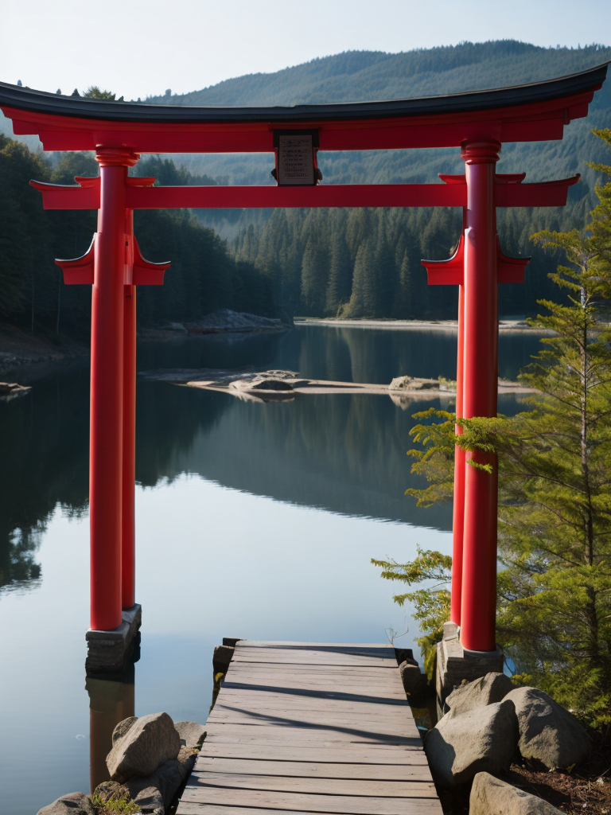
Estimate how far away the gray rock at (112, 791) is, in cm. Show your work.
Edges: (91, 794), (125, 786)
True size ≈ 16.0 cm
Size in pixels = √((125 - 91)² + (794 - 786)²) = 35 px
Focal length ≈ 840 px
Depth = focal length × true size / size in pixels = 840 × 16.0 / 35 = 384.0 cm
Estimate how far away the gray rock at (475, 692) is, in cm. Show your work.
Edges: (445, 706), (515, 685)
True size ≈ 38.4 cm
Size in pixels = √((515 - 445)² + (706 - 685)²) = 73 px
Depth = focal length × true size / size in pixels = 840 × 38.4 / 73 = 441.9 cm
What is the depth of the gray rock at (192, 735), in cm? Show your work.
Edges: (176, 730), (206, 730)
True size ≈ 16.3 cm
Size in pixels = 206 - 176 = 30 px
Depth = focal length × true size / size in pixels = 840 × 16.3 / 30 = 456.4 cm
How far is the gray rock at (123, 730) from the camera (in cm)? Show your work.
Edges: (137, 717), (112, 745)
True size ≈ 19.2 cm
Size in pixels = √((137 - 112)² + (745 - 717)²) = 38 px
Depth = focal length × true size / size in pixels = 840 × 19.2 / 38 = 424.4 cm
